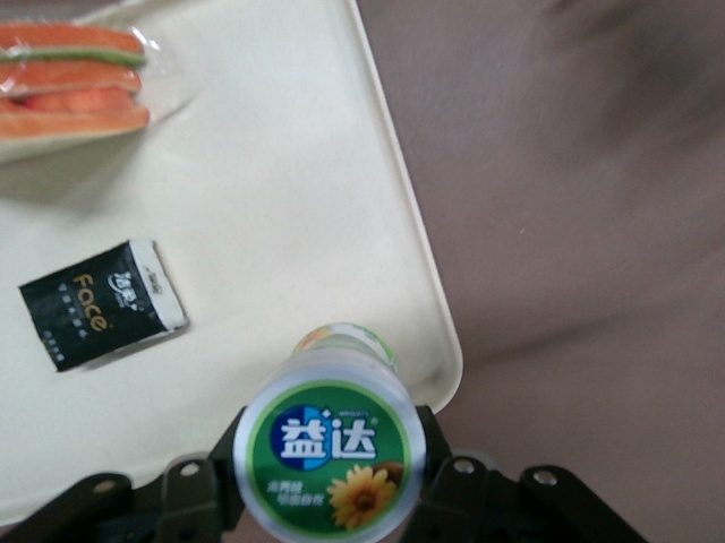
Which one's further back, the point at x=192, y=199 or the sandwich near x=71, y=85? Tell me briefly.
The point at x=192, y=199 is the farther one.
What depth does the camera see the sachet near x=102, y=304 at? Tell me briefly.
Around 23.4 cm.
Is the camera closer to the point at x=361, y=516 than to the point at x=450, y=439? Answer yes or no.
Yes
